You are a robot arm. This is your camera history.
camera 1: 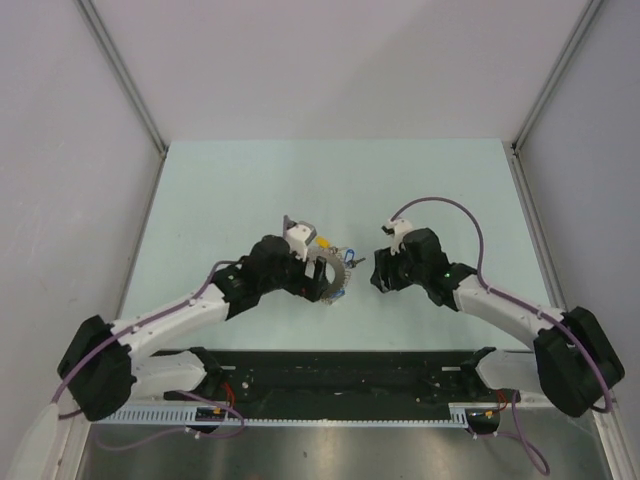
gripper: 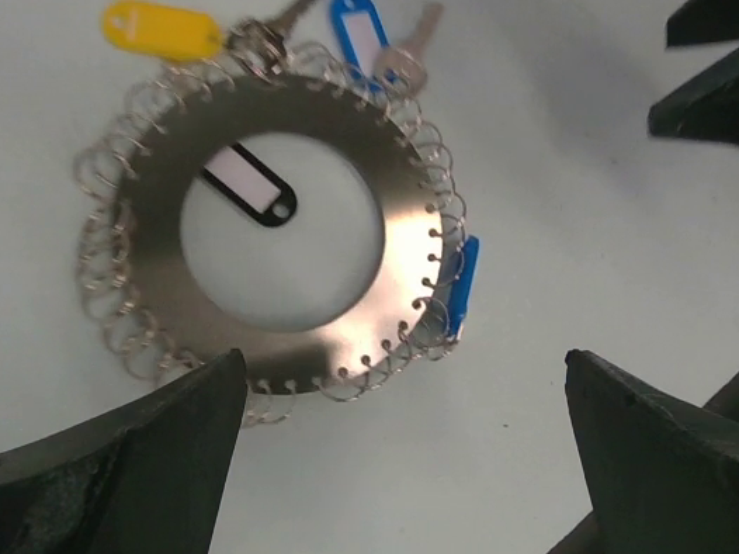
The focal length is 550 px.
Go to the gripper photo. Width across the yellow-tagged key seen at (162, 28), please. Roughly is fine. 1 inch
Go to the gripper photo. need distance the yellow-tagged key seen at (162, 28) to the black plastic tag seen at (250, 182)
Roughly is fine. 3 inches
